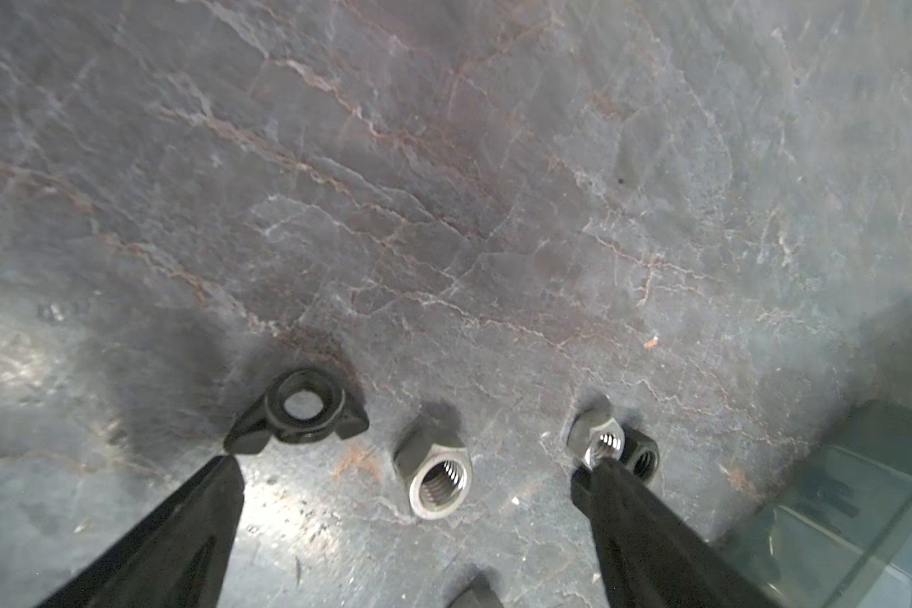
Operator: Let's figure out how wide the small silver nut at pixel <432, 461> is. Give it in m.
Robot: ~0.023 m
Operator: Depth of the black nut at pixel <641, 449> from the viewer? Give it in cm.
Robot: ~16.3 cm
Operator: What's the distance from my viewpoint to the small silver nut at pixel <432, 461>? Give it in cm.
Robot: ~11.9 cm
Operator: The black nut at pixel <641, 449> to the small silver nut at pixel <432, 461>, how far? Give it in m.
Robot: ~0.105 m
